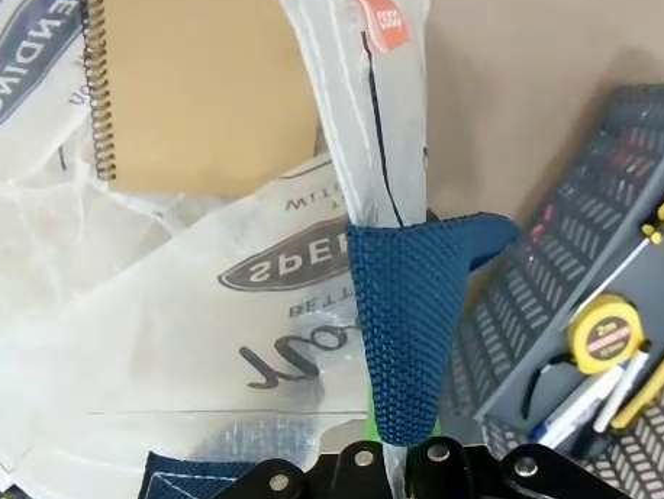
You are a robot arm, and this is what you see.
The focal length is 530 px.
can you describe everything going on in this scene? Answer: a black gripper at the bottom edge is by a piece of blue woven fabric, with a pale plastic bag or packet behind it. printed plastic bags and a tan spiral notebook are on the left. on the right there's a dark grey plastic basket holding pens, a yellow tape measure and other bits.
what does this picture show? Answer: a gripper's view of blue woven fabric and printed plastic bags, with a spiral notebook and a grey basket of stationery and tools nearby.
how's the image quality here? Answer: a bit soft, but evenly lit
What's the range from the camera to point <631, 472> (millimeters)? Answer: 370 millimeters
